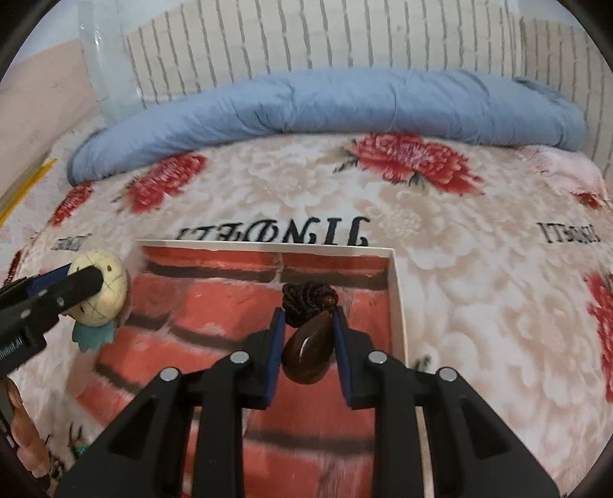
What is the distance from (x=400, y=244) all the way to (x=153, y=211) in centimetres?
43.0

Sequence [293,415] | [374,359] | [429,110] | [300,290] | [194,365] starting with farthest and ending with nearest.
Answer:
1. [429,110]
2. [194,365]
3. [293,415]
4. [300,290]
5. [374,359]

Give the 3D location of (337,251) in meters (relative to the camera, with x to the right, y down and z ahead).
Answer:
(0.030, 0.000, 0.235)

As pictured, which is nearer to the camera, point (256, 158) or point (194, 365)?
point (194, 365)

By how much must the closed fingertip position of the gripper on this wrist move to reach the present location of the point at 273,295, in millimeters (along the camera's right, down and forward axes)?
(-36, 8, 105)

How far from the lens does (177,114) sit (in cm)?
53.0

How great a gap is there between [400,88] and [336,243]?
1.558ft

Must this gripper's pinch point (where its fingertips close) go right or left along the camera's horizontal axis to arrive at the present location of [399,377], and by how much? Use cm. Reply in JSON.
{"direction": "right", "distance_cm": 2.8}

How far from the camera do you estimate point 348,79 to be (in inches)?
19.42

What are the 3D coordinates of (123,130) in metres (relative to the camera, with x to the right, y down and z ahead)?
(-0.652, -0.431, 0.561)

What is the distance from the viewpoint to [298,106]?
1.586 feet

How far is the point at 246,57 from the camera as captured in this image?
0.684m

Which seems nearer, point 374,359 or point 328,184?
point 374,359

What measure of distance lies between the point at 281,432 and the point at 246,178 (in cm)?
38.9

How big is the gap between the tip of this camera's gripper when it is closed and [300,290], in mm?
16

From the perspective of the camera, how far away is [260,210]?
1.080ft

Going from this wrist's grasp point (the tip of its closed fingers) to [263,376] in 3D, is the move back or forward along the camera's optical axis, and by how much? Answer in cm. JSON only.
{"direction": "back", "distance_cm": 6.0}

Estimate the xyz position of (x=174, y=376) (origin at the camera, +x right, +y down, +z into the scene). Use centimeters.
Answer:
(-4.3, 4.1, 6.0)

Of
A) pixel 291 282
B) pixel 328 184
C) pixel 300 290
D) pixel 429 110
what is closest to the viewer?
pixel 300 290

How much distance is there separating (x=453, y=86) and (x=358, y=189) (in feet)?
1.579

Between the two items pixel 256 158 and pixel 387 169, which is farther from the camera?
pixel 256 158

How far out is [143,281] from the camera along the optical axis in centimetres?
25.8

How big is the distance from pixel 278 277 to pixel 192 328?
0.354 ft

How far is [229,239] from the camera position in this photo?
300mm

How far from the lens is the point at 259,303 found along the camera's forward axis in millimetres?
230

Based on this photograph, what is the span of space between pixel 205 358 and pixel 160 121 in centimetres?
70.2

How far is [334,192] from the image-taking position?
1.122 feet
